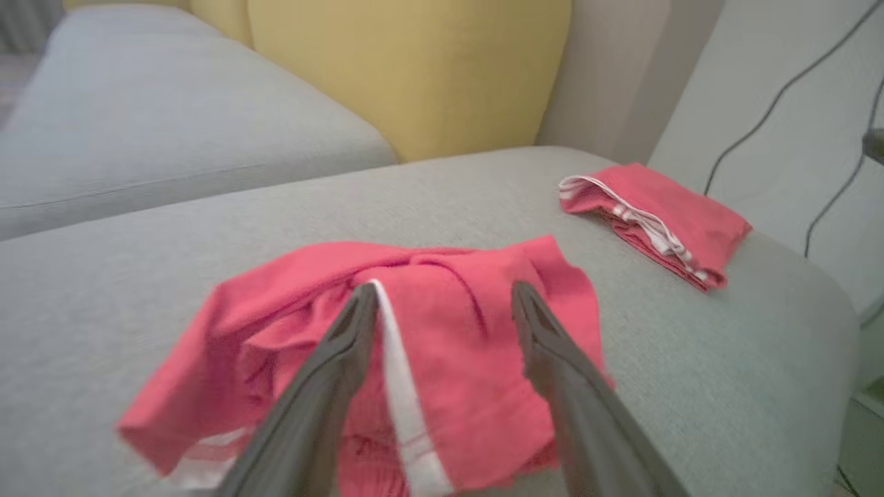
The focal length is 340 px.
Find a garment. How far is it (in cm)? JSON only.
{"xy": [673, 223], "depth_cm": 32.6}
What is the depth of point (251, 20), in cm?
116.2
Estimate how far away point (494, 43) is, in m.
0.541
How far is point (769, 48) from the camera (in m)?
0.616
